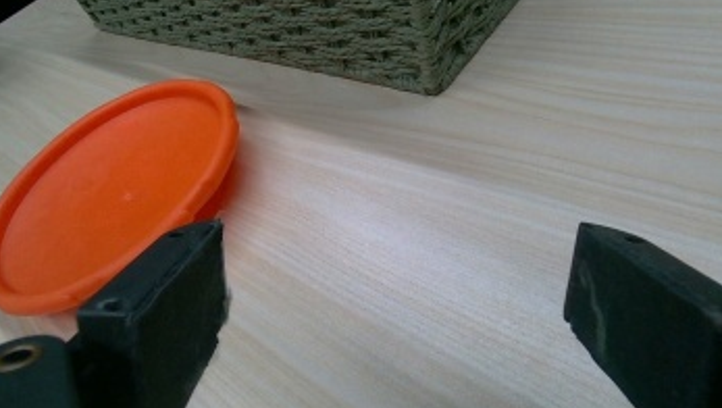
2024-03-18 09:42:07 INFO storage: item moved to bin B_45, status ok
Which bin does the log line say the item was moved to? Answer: The item was moved to bin B_45.
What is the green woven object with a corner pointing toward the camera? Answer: It looks like a woven basket.
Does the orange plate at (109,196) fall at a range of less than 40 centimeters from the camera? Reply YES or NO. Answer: YES.
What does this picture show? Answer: A gripper's two dark jaws are open above a pale wood-grain surface, with a round orange object on the left and a woven green container at the top.
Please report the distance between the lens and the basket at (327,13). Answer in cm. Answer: 22.8
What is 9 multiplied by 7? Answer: 9 multiplied by 7 is 63.
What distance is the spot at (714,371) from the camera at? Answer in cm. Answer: 6.2
